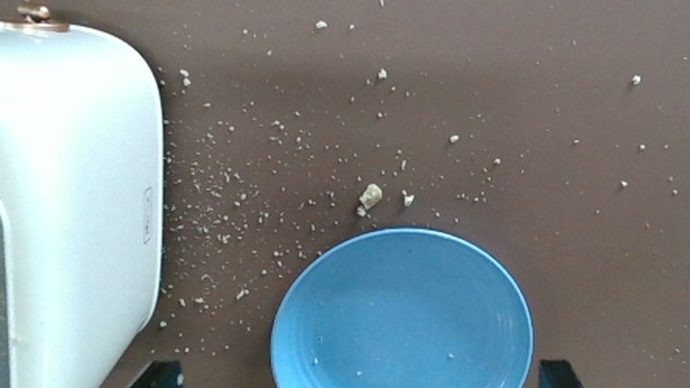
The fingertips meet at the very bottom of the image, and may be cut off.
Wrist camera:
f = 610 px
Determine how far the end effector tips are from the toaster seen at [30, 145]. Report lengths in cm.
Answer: 19.3 centimetres.
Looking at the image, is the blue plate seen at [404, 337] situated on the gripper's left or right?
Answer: Right.
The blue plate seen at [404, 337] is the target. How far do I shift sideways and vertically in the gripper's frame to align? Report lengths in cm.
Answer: Right: 1.2 centimetres / down: 11.4 centimetres.
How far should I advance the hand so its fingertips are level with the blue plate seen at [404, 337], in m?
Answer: 0.297 metres.
